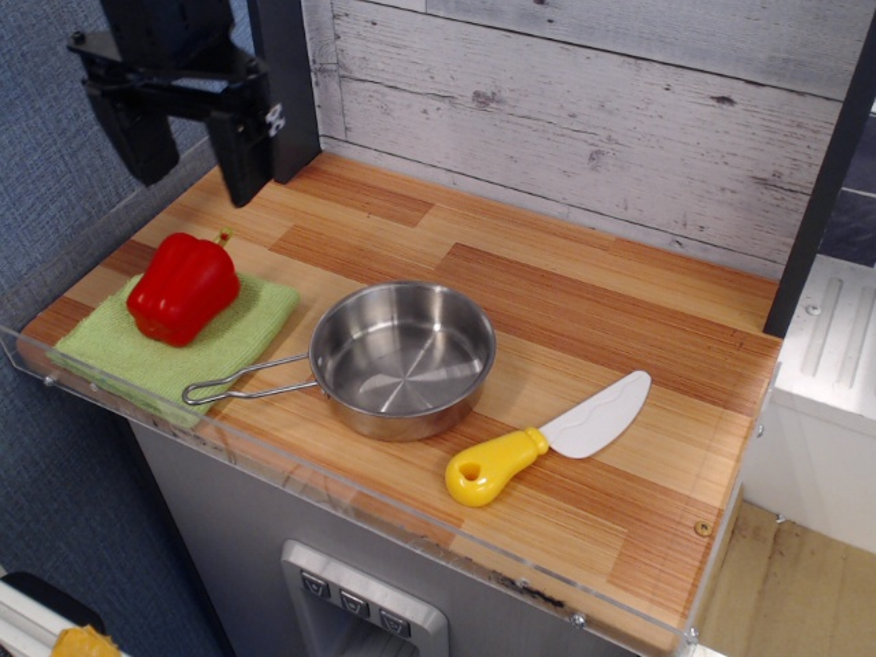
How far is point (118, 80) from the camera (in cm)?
37.0
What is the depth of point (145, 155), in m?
0.391
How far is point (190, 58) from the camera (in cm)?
34.4
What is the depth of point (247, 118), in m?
0.347
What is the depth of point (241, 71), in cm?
33.1
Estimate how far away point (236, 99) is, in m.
0.341
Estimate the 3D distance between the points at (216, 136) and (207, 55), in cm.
3.3
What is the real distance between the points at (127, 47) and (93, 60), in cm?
4.2
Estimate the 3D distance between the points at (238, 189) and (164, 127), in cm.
6.3
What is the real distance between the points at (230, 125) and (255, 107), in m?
0.013
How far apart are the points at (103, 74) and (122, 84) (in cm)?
0.9
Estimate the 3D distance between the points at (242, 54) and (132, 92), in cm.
6.1
